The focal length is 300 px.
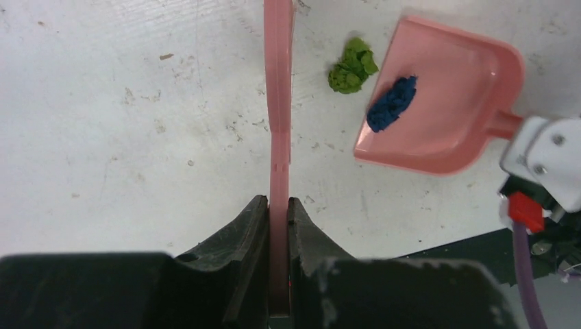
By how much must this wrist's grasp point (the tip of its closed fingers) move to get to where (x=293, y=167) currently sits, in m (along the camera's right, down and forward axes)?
(0.010, -0.018, 0.184)

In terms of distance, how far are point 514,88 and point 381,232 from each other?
0.221 meters

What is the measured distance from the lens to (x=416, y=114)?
0.312 m

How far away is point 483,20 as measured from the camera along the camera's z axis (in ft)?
0.879

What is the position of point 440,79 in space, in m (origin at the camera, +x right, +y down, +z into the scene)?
(0.152, -0.089, 0.294)

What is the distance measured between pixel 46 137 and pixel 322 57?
0.918 feet

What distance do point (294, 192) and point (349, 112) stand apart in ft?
0.370

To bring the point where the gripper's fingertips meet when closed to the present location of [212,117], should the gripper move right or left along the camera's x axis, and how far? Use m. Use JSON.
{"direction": "left", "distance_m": 0.071}

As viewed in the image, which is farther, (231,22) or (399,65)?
(399,65)

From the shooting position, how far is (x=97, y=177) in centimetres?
31.7

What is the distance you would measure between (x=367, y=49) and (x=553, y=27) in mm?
180

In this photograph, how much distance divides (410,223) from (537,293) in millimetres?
320

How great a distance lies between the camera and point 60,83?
0.868ft

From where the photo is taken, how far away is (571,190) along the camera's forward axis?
0.570 feet

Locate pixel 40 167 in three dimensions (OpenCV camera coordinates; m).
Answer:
(-0.260, -0.001, 0.306)

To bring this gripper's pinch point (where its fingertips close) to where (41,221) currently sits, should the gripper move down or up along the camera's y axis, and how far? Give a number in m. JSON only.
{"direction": "down", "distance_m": 0.045}

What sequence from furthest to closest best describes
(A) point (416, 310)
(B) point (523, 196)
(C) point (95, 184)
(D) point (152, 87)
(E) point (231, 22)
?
1. (C) point (95, 184)
2. (D) point (152, 87)
3. (E) point (231, 22)
4. (B) point (523, 196)
5. (A) point (416, 310)

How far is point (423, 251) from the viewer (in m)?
0.428

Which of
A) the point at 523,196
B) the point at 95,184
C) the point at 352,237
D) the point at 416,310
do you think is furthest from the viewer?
the point at 352,237

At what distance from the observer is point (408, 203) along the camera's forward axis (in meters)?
0.376

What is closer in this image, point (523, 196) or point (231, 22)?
point (523, 196)

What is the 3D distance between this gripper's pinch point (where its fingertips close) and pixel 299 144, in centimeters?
17.5

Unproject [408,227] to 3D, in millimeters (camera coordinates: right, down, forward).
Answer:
(162, 81, 399)

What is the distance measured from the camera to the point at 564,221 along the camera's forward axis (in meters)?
0.215

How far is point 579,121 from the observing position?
0.166 metres

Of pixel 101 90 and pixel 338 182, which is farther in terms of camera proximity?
pixel 338 182

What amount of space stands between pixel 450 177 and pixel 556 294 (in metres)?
0.372
